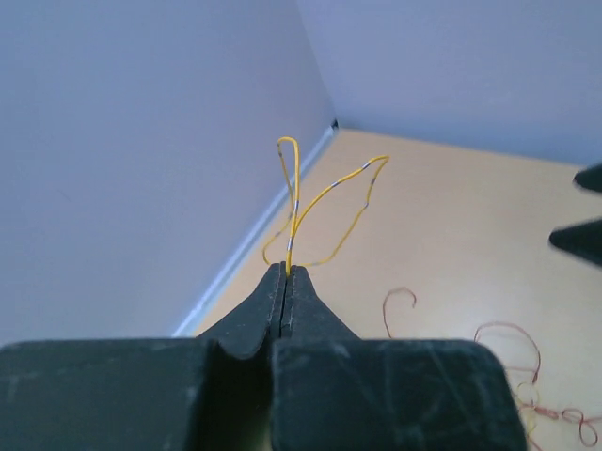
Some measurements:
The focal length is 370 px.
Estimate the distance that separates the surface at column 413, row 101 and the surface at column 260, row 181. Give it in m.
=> 0.352 m
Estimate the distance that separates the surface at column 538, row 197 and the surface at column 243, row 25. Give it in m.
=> 0.573 m
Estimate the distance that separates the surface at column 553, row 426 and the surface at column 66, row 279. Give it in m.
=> 0.658 m
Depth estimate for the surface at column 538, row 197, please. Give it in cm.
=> 60.6 cm
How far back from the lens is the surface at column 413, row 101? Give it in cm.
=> 74.1 cm
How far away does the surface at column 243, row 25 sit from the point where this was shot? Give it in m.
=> 0.617 m
